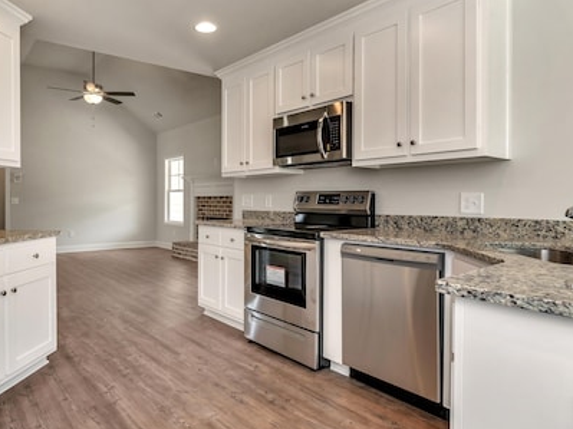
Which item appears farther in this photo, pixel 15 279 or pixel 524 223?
pixel 524 223

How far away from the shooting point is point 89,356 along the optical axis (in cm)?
261

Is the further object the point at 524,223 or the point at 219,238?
the point at 219,238

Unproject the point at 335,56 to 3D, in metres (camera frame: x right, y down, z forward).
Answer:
(0.34, -1.18, 2.87)

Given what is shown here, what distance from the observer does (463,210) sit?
8.53ft

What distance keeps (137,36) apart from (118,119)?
18.9ft

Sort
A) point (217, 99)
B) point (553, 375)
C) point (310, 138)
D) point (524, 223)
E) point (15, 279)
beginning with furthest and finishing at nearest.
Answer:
1. point (217, 99)
2. point (310, 138)
3. point (524, 223)
4. point (15, 279)
5. point (553, 375)

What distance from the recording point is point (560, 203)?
7.56ft

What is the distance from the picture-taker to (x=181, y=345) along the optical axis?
2.93 meters

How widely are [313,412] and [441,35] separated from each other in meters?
2.26

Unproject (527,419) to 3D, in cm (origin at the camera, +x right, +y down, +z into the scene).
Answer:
(49, 42, 89)

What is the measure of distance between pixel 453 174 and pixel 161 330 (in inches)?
101

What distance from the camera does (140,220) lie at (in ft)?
28.1

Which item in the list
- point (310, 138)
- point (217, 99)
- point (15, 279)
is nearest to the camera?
point (15, 279)

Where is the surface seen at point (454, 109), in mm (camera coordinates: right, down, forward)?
(936, -607, 2329)

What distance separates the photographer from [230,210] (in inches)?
294

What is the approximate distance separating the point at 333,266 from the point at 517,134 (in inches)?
52.0

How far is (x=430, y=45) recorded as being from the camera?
2.39 m

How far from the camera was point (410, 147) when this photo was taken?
251 cm

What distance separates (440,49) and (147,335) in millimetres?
2951

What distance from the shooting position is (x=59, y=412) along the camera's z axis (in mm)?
1923

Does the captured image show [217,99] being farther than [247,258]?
Yes

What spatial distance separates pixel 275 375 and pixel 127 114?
749 cm
